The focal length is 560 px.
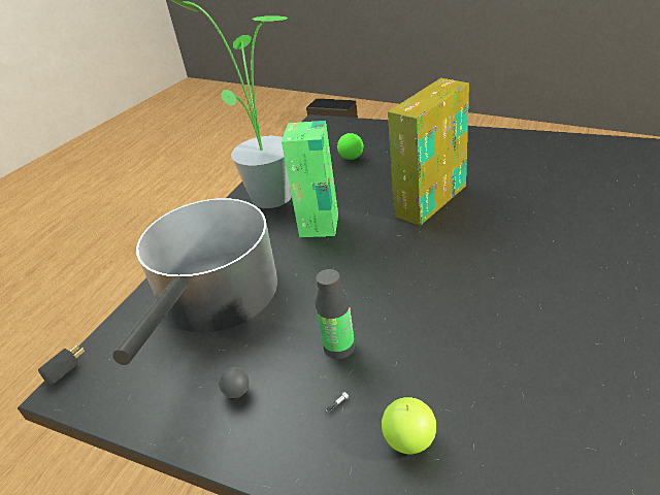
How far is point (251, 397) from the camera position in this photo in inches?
29.08

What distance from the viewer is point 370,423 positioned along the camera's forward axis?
685 mm

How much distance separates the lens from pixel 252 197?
3.617 feet

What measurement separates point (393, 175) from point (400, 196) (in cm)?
4.1

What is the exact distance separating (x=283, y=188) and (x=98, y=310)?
5.036ft

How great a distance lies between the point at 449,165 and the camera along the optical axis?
1.00 meters

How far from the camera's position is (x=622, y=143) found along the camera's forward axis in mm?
1137

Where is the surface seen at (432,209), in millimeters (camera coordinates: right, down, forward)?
(186, -68, 1012)

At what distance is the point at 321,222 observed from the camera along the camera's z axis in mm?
987

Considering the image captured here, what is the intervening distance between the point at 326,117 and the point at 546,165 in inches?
22.16

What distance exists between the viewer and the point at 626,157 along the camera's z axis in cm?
109.5

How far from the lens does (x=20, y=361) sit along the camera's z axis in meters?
2.12

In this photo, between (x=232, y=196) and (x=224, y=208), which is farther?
(x=232, y=196)

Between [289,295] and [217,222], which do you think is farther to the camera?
[217,222]

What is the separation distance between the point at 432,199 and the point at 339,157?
1.021 ft

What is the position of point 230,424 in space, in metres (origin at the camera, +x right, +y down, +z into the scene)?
(-0.127, 0.225, 0.709)

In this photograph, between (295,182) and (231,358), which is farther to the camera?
(295,182)
